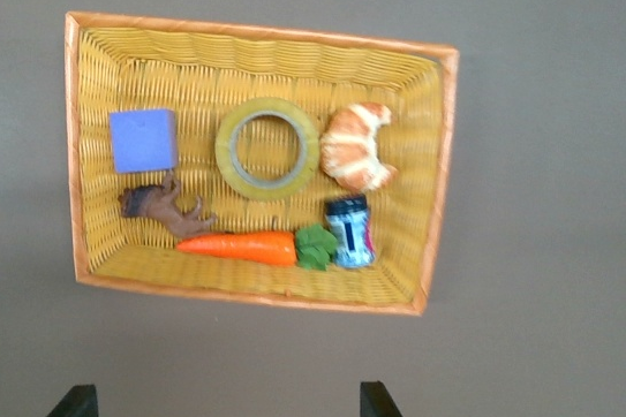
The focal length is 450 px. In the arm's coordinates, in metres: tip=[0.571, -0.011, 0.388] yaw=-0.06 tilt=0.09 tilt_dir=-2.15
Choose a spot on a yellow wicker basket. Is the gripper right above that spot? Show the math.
Yellow wicker basket: pixel (196, 69)
Where the gripper would land: (262, 215)
Offset right in the image ≈ -0.073 m
Offset up in the image ≈ 0.168 m
Image right, in the arm's axes = (cos(yaw), sin(yaw)) = (cos(-0.06), sin(-0.06)) = (0.998, -0.060)
Image up, in the arm's axes = (-sin(yaw), cos(yaw)) = (0.060, 0.998)
Move = offset right × image right + offset up × image up = -0.073 × (0.998, -0.060) + 0.168 × (0.060, 0.998) = (-0.063, 0.172) m
Goal = tip + move = (0.571, -0.011) + (-0.063, 0.172) = (0.508, 0.161) m
Distance to move = √((-0.063)² + 0.172²) = 0.183 m
Lined up (within 0.02 m)? 0.183 ≥ 0.02, so no
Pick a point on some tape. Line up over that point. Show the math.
Tape: pixel (255, 188)
Where the gripper would land: (262, 215)
Offset right in the image ≈ -0.007 m
Offset up in the image ≈ 0.037 m
Image right, in the arm's axes = (cos(yaw), sin(yaw)) = (cos(-0.06), sin(-0.06)) = (0.998, -0.060)
Image up, in the arm's axes = (-sin(yaw), cos(yaw)) = (0.060, 0.998)
Move = offset right × image right + offset up × image up = -0.007 × (0.998, -0.060) + 0.037 × (0.060, 0.998) = (-0.005, 0.037) m
Goal = tip + move = (0.571, -0.011) + (-0.005, 0.037) = (0.566, 0.026) m
Distance to move = √((-0.005)² + 0.037²) = 0.037 m
Lined up before moving (within 0.02 m)? 0.037 ≥ 0.02, so no
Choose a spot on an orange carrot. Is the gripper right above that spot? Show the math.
Orange carrot: pixel (271, 248)
Where the gripper would land: (262, 215)
Offset right in the image ≈ 0.011 m
Offset up in the image ≈ -0.034 m
Image right, in the arm's axes = (cos(yaw), sin(yaw)) = (cos(-0.06), sin(-0.06)) = (0.998, -0.060)
Image up, in the arm's axes = (-sin(yaw), cos(yaw)) = (0.060, 0.998)
Move = offset right × image right + offset up × image up = 0.011 × (0.998, -0.060) + (-0.034) × (0.060, 0.998) = (0.009, -0.035) m
Goal = tip + move = (0.571, -0.011) + (0.009, -0.035) = (0.580, -0.046) m
Distance to move = √(0.009² + (-0.035)²) = 0.036 m
Lined up (within 0.02 m)? 0.036 ≥ 0.02, so no
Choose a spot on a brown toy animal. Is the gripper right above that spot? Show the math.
Brown toy animal: pixel (150, 202)
Where the gripper would land: (262, 215)
Offset right in the image ≈ -0.126 m
Offset up in the image ≈ 0.020 m
Image right, in the arm's axes = (cos(yaw), sin(yaw)) = (cos(-0.06), sin(-0.06)) = (0.998, -0.060)
Image up, in the arm's axes = (-sin(yaw), cos(yaw)) = (0.060, 0.998)
Move = offset right × image right + offset up × image up = -0.126 × (0.998, -0.060) + 0.020 × (0.060, 0.998) = (-0.125, 0.028) m
Goal = tip + move = (0.571, -0.011) + (-0.125, 0.028) = (0.446, 0.017) m
Distance to move = √((-0.125)² + 0.028²) = 0.128 m
Lined up (within 0.02 m)? 0.128 ≥ 0.02, so no
